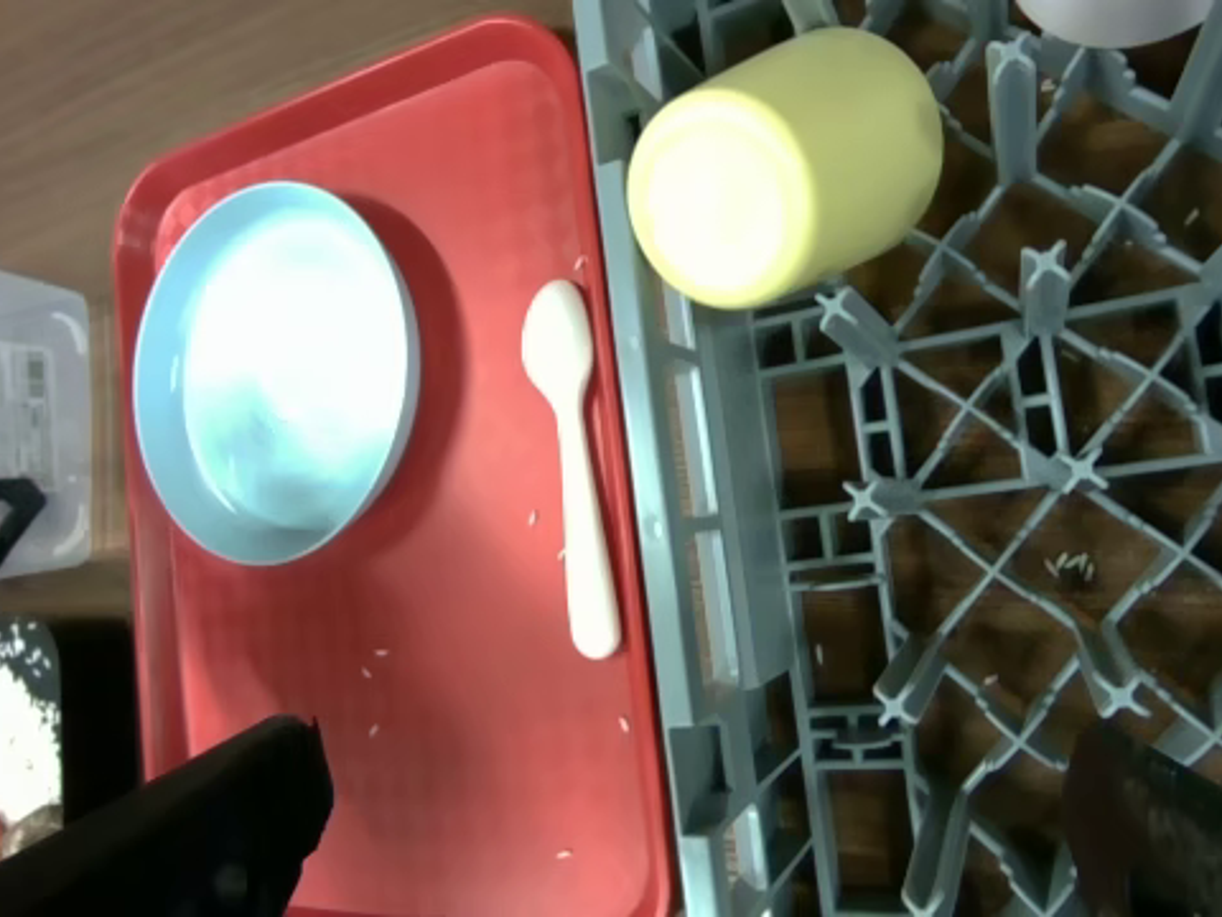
Between the yellow cup seen at (785,164) and the white spoon seen at (574,472), the one that lies farther from the camera is the white spoon.
The yellow cup seen at (785,164) measures 5.9 centimetres across.
